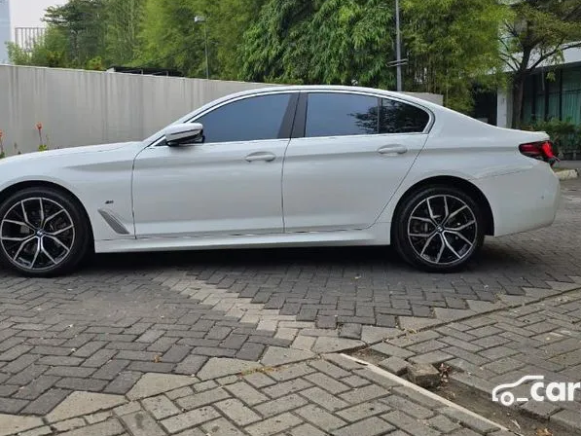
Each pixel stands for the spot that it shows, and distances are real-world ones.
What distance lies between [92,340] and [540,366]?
2.37 metres

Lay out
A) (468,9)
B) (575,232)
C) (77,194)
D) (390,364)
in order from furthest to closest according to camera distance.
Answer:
(468,9), (575,232), (77,194), (390,364)

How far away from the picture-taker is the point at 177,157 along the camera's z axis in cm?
475

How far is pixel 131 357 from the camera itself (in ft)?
10.4

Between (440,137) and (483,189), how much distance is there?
0.53 meters

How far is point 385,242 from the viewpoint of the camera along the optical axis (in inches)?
193

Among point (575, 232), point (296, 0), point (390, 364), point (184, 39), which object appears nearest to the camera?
point (390, 364)

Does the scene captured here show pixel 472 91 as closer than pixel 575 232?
No

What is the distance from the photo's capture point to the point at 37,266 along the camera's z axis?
189 inches

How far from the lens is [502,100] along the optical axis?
124ft

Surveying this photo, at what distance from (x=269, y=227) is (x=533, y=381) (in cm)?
237

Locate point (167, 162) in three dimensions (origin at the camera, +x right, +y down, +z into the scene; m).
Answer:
(-0.97, -0.44, 4.74)

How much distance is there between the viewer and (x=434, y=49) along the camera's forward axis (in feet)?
62.4

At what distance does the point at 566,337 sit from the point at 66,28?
203ft

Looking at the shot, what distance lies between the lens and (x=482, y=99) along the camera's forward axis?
133ft

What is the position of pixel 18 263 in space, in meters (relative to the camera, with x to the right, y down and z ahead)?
(-2.17, 0.36, 4.78)

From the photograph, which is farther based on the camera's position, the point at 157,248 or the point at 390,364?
the point at 157,248

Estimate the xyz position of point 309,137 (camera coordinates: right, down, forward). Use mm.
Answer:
(155, -650, 4895)

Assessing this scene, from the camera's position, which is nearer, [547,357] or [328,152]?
[547,357]

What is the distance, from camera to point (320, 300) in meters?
4.22

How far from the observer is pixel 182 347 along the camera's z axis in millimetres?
3301

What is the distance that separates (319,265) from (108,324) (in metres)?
2.11

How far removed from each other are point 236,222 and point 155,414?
2357mm
